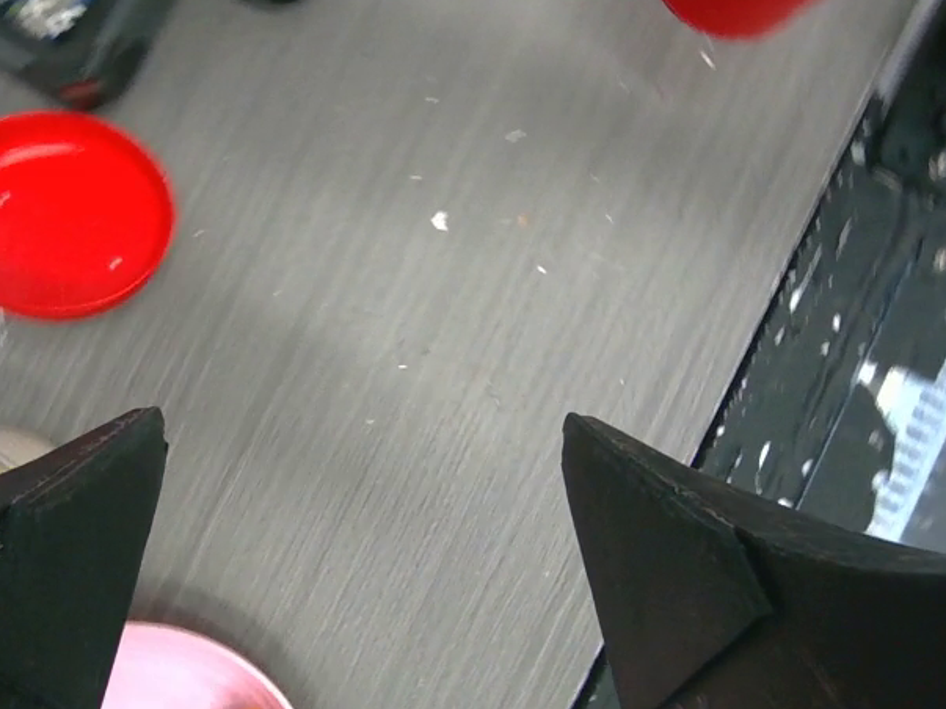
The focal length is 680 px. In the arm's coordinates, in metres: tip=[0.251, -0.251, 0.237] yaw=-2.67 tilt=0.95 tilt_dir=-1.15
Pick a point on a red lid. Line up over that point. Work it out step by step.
Red lid: at (47, 207)
Where the gripper would land: (340, 406)
Offset right in the image ~ -0.152 m
Offset up in the image ~ 0.103 m
Image right, in the arm's axes = (cos(yaw), sin(yaw)) = (cos(-2.67), sin(-2.67)) = (-0.891, -0.454)
Image up, in the arm's axes = (-sin(yaw), cos(yaw)) = (0.454, -0.891)
Move = offset right * image right + offset up * image up = -0.152 * (-0.891, -0.454) + 0.103 * (0.454, -0.891) = (0.182, -0.023) m
Goal = tip + move = (0.251, -0.251) + (0.182, -0.023) = (0.433, -0.274) m
Length of the move = sqrt(0.182**2 + (-0.023)**2) = 0.183 m
Lined up already (within 0.02 m)? 0.183 >= 0.02, so no
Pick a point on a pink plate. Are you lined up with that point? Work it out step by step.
Pink plate: at (181, 676)
Where the gripper would land: (340, 406)
Offset right in the image ~ -0.083 m
Offset up in the image ~ -0.139 m
Image right, in the arm's axes = (cos(yaw), sin(yaw)) = (cos(-2.67), sin(-2.67)) = (-0.891, -0.454)
Image up, in the arm's axes = (-sin(yaw), cos(yaw)) = (0.454, -0.891)
Move = offset right * image right + offset up * image up = -0.083 * (-0.891, -0.454) + (-0.139) * (0.454, -0.891) = (0.011, 0.162) m
Goal = tip + move = (0.251, -0.251) + (0.011, 0.162) = (0.262, -0.089) m
Length of the move = sqrt(0.011**2 + 0.162**2) = 0.162 m
Lined up (within 0.02 m)? 0.162 >= 0.02, so no
